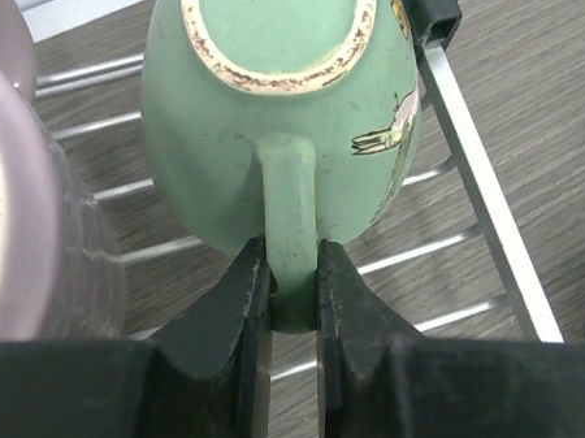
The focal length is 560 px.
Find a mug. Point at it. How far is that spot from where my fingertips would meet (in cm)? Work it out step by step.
Where the fingertips would meet: at (292, 255), depth ≈ 14.9 cm
Mug: at (280, 96), depth ≈ 11.4 cm
Forward = object depth - fingertip depth = 11.4 - 14.9 = -3.5 cm
Right of the fingertips ≈ -0.2 cm
Down from the fingertips ≈ -3.6 cm
Distance = sqrt(forward^2 + right^2 + down^2) = sqrt((-3.5)^2 + (-0.2)^2 + (-3.6)^2) = 5.0 cm
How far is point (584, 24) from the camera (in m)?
0.267
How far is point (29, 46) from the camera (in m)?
0.159
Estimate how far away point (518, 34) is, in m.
0.263
